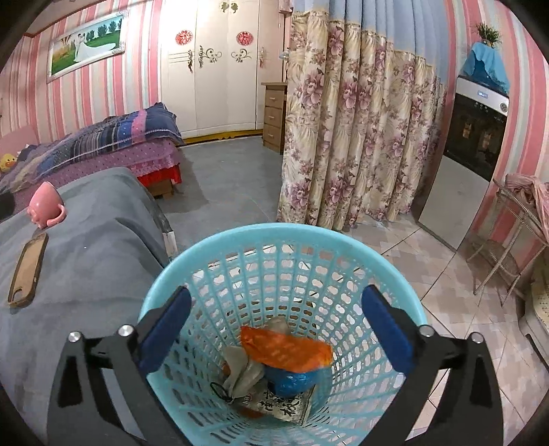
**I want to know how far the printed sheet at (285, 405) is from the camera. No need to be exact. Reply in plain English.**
The estimated depth of the printed sheet at (285, 405) from the camera is 222 mm.

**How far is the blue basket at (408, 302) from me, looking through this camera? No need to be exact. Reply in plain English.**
Seen from the camera, the blue basket at (408, 302) lies at a depth of 161 mm.

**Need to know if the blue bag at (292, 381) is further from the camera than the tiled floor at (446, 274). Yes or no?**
no

